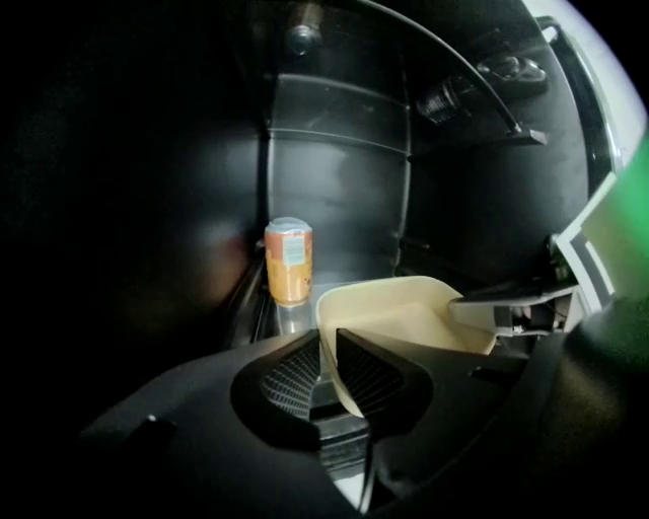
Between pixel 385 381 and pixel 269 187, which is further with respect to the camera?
pixel 269 187

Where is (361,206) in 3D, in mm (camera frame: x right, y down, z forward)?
(70, -101, 290)

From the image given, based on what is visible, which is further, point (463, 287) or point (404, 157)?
point (404, 157)

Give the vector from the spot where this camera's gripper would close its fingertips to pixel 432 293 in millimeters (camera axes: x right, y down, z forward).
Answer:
(118, -11, 48)

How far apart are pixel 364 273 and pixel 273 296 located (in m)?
0.206

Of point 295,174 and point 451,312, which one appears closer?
point 451,312

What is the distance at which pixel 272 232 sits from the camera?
0.595 ft

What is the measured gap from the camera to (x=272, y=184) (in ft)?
0.790

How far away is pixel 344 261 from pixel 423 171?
0.807 ft

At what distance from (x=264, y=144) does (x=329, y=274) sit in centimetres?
26.8

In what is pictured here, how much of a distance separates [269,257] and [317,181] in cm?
16.2

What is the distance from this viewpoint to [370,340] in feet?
0.277

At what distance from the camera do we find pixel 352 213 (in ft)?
0.951

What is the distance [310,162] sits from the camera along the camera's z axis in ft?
0.802

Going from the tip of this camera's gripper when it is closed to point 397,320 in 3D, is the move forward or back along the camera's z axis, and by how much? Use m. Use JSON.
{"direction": "forward", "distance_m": 0.045}

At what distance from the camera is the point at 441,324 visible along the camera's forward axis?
0.483 ft

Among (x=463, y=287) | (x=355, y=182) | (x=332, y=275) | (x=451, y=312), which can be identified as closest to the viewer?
(x=451, y=312)

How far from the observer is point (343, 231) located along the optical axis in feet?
0.972

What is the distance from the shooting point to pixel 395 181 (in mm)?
289

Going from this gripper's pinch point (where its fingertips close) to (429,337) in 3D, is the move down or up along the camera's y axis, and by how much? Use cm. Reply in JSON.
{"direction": "down", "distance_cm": 3.5}

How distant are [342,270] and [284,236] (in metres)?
0.173

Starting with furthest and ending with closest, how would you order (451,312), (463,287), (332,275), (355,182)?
(332,275) > (355,182) > (463,287) > (451,312)

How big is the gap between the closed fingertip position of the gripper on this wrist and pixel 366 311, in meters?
0.058

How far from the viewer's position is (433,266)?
0.835 feet

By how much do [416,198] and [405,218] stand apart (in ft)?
0.167

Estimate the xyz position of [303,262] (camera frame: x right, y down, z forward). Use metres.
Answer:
(-0.029, 0.006, 0.197)

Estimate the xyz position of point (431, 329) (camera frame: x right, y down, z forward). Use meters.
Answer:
(0.120, 0.083, 0.146)
